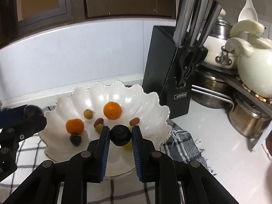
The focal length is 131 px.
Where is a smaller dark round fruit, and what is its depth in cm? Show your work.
Position in the image: (120, 135)
Endpoints: (120, 124), (120, 146)
Size in the image = 146 − 124 = 22 px
True size ≈ 2.2 cm
Distance from the camera = focal length × true size / size in the image = 131 × 2.2 / 22 = 13.1 cm
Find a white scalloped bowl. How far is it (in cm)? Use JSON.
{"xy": [146, 101], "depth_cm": 33.2}
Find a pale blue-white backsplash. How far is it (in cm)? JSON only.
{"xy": [68, 56], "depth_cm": 36.7}
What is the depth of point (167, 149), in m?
0.253
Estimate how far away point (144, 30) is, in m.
0.384
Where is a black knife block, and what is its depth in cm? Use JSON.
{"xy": [171, 74], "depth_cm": 27.2}
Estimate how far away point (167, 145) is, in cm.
26.3
